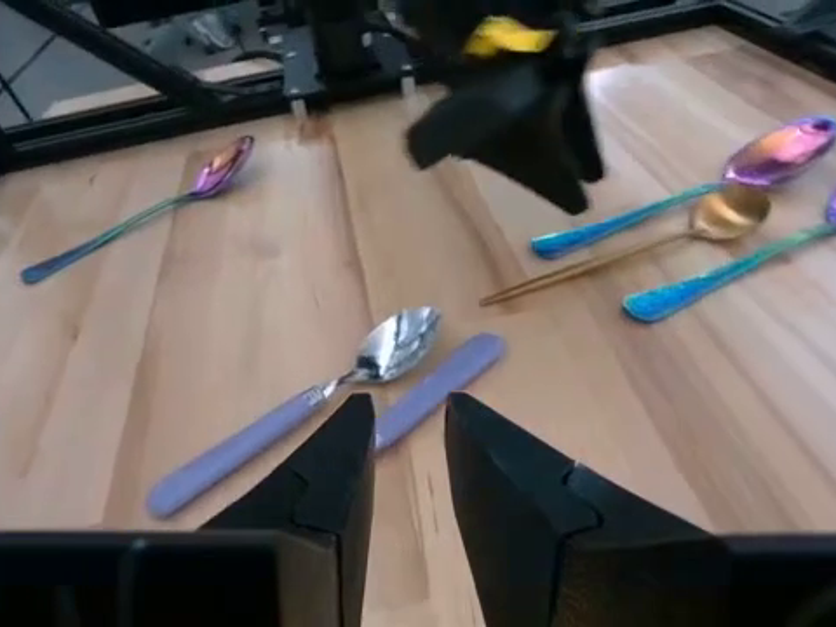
From the fingertips, the distance to the silver spoon seen at (377, 356) comes to 7 inches.
